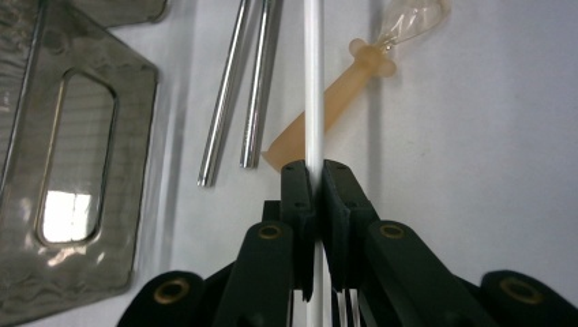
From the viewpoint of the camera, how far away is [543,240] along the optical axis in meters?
0.125

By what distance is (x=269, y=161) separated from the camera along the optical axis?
153 millimetres

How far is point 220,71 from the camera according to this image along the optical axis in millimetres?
188

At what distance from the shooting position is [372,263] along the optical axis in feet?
0.212

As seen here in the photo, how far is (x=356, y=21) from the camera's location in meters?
0.167

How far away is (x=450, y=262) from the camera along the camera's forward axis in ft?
0.436

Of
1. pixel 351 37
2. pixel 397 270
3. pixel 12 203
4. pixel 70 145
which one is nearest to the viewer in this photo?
pixel 397 270

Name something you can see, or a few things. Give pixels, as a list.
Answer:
- white chopstick (311, 82)

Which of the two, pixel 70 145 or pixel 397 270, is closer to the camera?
pixel 397 270

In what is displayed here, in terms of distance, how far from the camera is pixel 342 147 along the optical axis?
15.6 centimetres

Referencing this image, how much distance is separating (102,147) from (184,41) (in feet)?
0.299

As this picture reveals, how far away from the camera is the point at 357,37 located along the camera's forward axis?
6.52 inches

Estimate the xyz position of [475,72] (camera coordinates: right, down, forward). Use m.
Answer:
(0.092, -0.045, 0.144)

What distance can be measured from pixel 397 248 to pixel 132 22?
237mm

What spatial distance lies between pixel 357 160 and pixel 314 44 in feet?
0.252

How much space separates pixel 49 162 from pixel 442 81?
189 millimetres

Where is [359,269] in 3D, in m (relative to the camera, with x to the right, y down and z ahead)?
(0.018, 0.027, 0.075)

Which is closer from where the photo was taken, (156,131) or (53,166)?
(53,166)
